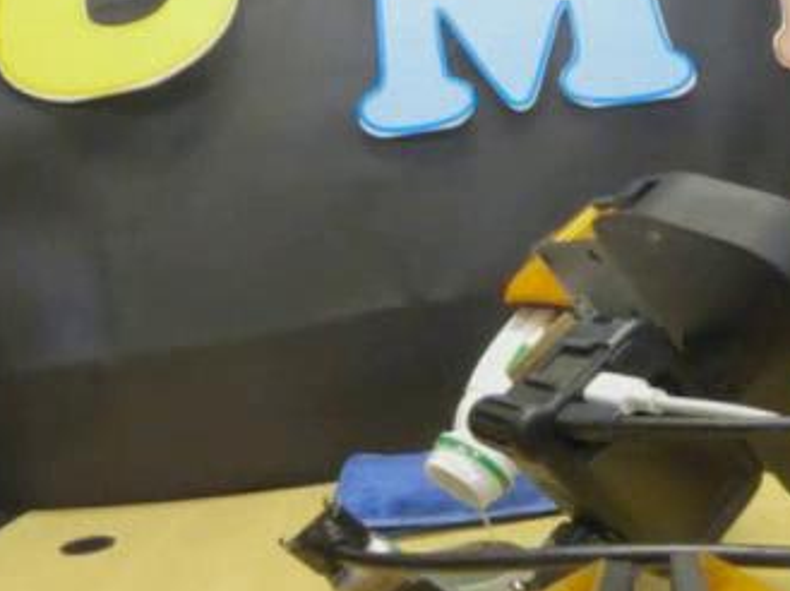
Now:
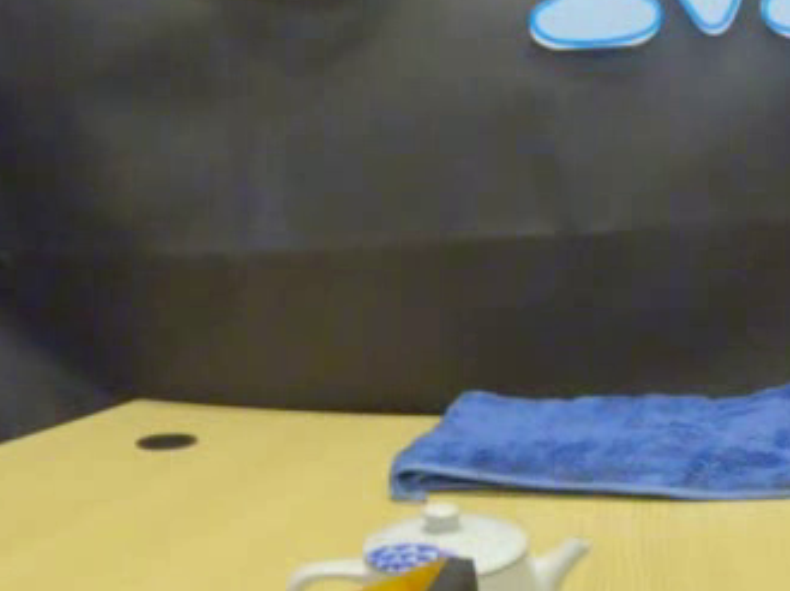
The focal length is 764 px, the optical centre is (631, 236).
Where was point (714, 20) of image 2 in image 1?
[521, 97]
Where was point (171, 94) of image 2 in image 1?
[18, 204]
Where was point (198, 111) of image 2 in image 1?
[47, 219]
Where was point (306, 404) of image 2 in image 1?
[199, 491]
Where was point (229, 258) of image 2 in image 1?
[100, 360]
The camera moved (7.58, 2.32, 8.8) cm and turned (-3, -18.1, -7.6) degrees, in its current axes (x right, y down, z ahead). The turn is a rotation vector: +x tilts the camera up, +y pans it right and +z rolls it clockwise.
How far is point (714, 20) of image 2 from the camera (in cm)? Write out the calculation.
Match in image 1: (521, 97)
Lens distortion: too large to triangulate
Estimated depth ≈ 69.1 cm
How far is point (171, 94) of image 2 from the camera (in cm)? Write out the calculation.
Match in image 1: (18, 204)
Lens distortion: too large to triangulate
Estimated depth ≈ 69.8 cm
